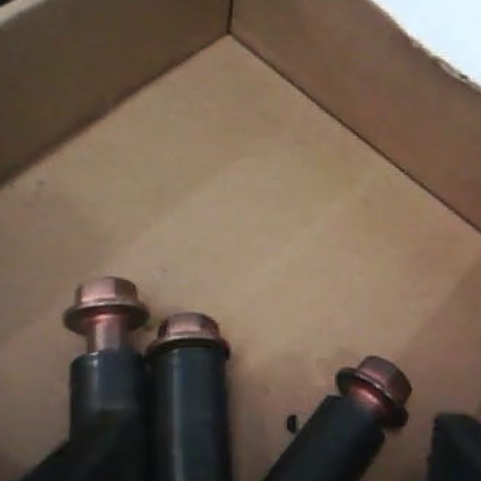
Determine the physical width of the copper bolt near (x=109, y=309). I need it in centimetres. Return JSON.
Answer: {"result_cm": 1.8}
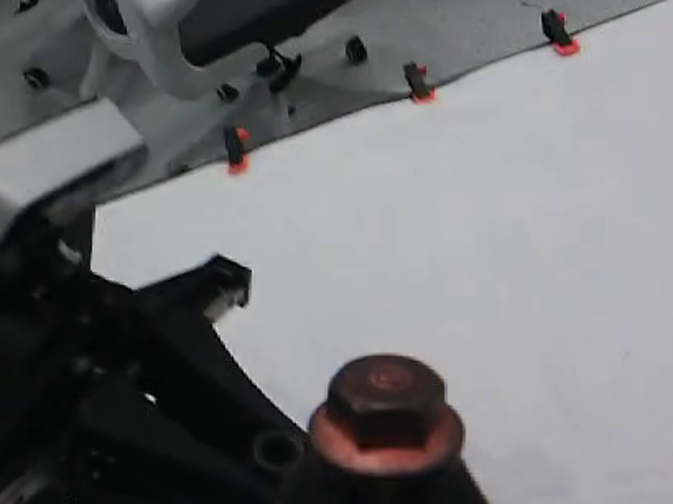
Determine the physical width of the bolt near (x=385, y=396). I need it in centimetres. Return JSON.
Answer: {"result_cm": 1.4}
